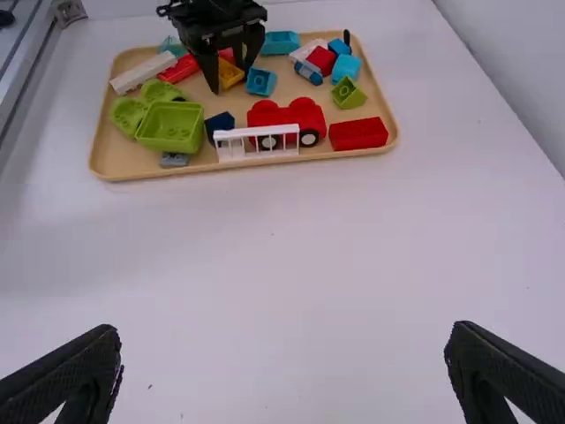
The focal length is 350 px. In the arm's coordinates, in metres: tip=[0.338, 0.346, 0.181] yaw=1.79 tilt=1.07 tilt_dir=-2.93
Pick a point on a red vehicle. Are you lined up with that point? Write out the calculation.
Red vehicle: pixel (303, 112)
Going straight down, the gripper lands at: (286, 418)
Offset right in the picture ≈ 0.024 m
Offset up in the picture ≈ 0.320 m
Picture right, in the arm's axes = (cos(yaw), sin(yaw)) = (cos(1.79), sin(1.79)) = (-0.217, 0.976)
Picture up, in the arm's axes = (-sin(yaw), cos(yaw)) = (-0.976, -0.217)
Move = offset right * picture right + offset up * picture up = 0.024 * (-0.217, 0.976) + 0.320 * (-0.976, -0.217) = (-0.318, -0.046) m
Goal = tip + move = (0.338, 0.346) + (-0.318, -0.046) = (0.020, 0.300) m
Length of the move = sqrt((-0.318)^2 + (-0.046)^2) = 0.321 m
Lined up (within 0.02 m)? 0.321 >= 0.02, so no
